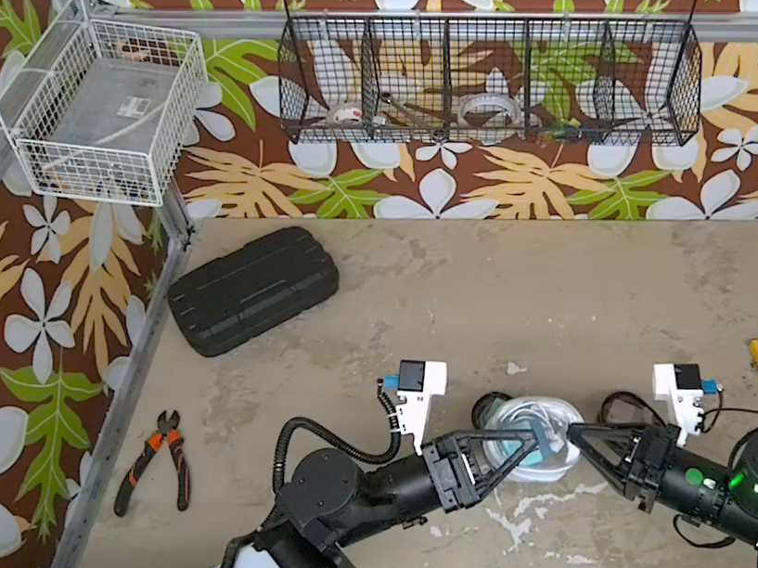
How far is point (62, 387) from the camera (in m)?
0.919
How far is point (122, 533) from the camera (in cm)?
89.2
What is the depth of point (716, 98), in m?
1.066
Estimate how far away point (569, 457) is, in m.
0.680
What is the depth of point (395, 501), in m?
0.626
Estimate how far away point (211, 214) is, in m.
1.263
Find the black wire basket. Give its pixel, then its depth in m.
(591, 70), 0.992 m
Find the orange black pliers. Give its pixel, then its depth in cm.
(167, 422), 97.6 cm
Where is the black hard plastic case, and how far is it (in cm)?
(213, 305), 104.3 cm
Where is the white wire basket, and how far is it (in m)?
(98, 110), 0.869 m
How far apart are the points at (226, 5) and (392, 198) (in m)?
0.417
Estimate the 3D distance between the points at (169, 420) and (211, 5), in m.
0.590
